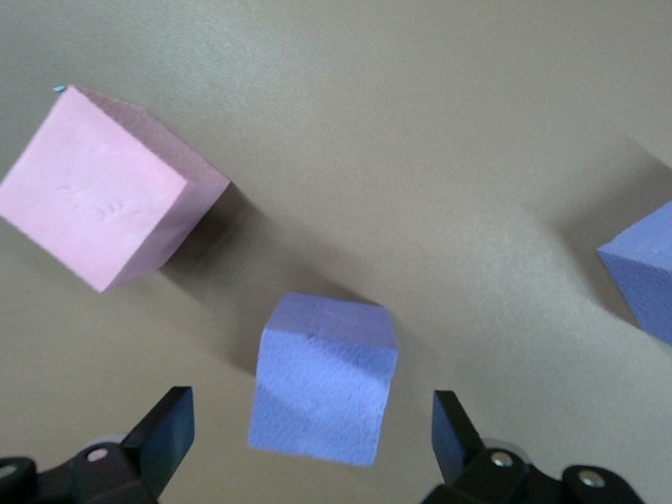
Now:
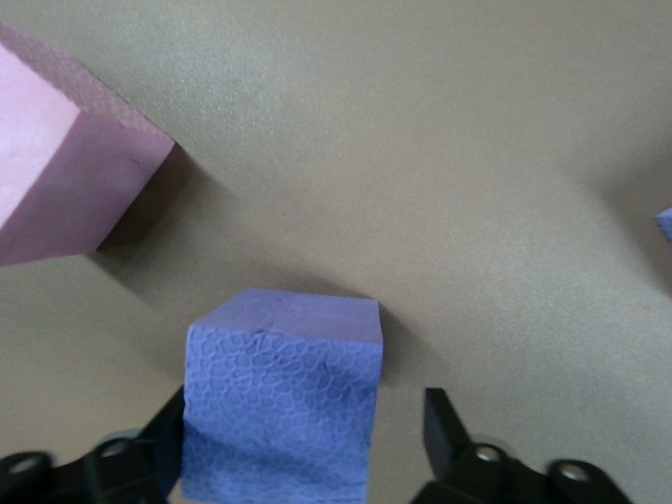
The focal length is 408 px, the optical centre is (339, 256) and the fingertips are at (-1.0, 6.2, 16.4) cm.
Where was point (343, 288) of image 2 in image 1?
[360, 295]
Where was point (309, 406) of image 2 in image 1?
[344, 389]
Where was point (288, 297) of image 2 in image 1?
[320, 303]
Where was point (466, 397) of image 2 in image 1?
[451, 379]
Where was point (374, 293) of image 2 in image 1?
[384, 301]
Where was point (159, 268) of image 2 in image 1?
[215, 278]
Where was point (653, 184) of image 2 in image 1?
[596, 225]
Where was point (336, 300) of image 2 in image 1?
[357, 307]
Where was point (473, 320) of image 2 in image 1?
[458, 323]
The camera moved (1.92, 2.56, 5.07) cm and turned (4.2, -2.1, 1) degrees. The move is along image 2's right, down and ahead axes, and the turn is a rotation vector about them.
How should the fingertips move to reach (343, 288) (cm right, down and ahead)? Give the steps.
In image 1: (360, 295)
Lens distortion: small
Corrected for the turn = (360, 295) rotated by (-4.2, 2.1, -1) degrees = (376, 325)
Disparity in y = 325 - 288 = 37 px
Pixels from centre = 325 - 256 = 69 px
Depth = (focal length * move down - pixels from centre * move ahead) / disparity = (408 * 2.56 - 69 * 5.07) / 37 = (1044.48 - 349.83) / 37 = 694.65 / 37 = 18.8 cm
Right of the camera = (x - centre x) * depth / focal length = (343 - 339) * 18.8 / 408 = 0.2 cm
Down from the camera = (y - centre y) * depth / focal length = (288 - 256) * 18.8 / 408 = 1.5 cm
From the fingertips = (right, down, depth) - fingertips = (0.2, 1.5, 18.8) - (-1.0, 6.2, 16.4) = (1.2, -4.7, 2.4) cm
Is that point where the fingertips would close? no
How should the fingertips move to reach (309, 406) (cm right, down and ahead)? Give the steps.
In image 1: (344, 389)
Lens distortion: small
Corrected for the turn = (344, 389) rotated by (-4.2, 2.1, -1) degrees = (362, 423)
Disparity in x = 362 - 309 = 53 px
Pixels from centre = 362 - 339 = 23 px
Depth = (focal length * move right - pixels from centre * move ahead) / disparity = (408 * 1.92 - 23 * 5.07) / 53 = (783.36 - 116.61) / 53 = 666.75 / 53 = 12.6 cm
Right of the camera = (x - centre x) * depth / focal length = (309 - 339) * 12.6 / 408 = -0.9 cm
Down from the camera = (y - centre y) * depth / focal length = (406 - 256) * 12.6 / 408 = 4.6 cm
From the fingertips = (right, down, depth) - fingertips = (-0.9, 4.6, 12.6) - (-1.0, 6.2, 16.4) = (0.1, -1.6, -3.8) cm
Is that point where the fingertips would close? no
